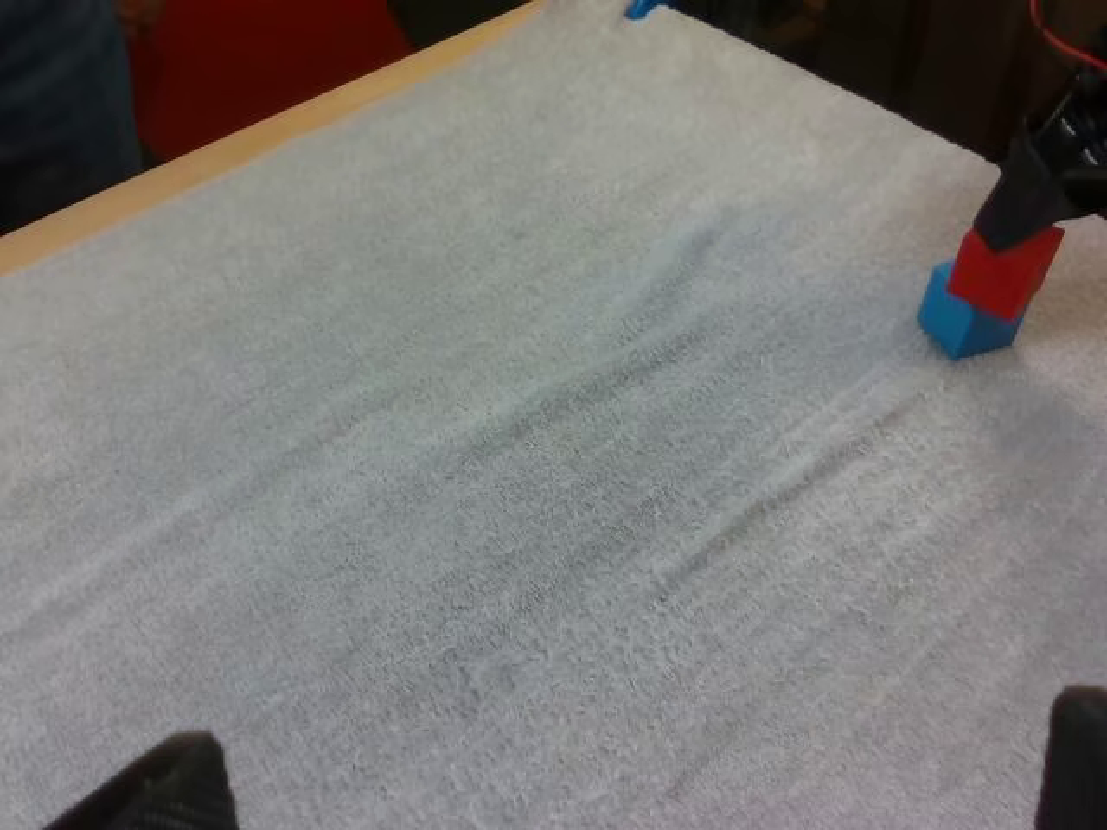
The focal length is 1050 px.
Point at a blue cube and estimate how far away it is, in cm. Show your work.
Position in the image: (962, 329)
Edge pixels: (926, 291), (1000, 348)
Size in the image = √((1000 - 926)² + (348 - 291)²) = 93 px
Physical size ≈ 5.2 cm
Depth = focal length × physical size / size in the image = 1050 × 5.2 / 93 = 58.7 cm
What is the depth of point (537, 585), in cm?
49.5
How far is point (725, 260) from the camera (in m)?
0.655
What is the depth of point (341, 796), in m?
0.427
